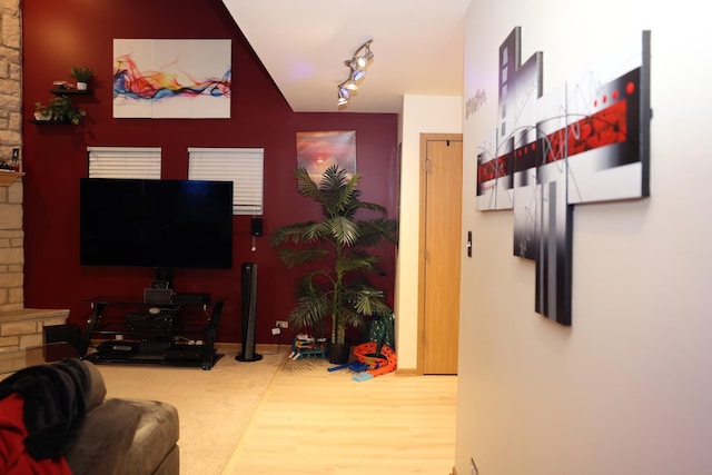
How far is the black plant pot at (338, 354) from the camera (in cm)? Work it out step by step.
Opposite edges: (326, 353), (350, 353)
True size ~ 22.4 cm
Size in the image = 350 - 326 = 24 px
Focal length ~ 460 px
Depth = focal length * true size / size in the image = 460 * 22.4 / 24 = 429.3 cm
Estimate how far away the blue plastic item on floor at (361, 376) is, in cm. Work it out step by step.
Opposite edges: (352, 379), (372, 374)
True size ~ 18.3 cm
Size in the image = sqrt((372 - 352)**2 + (379 - 374)**2) = 21 px
Depth = focal length * true size / size in the image = 460 * 18.3 / 21 = 400.9 cm
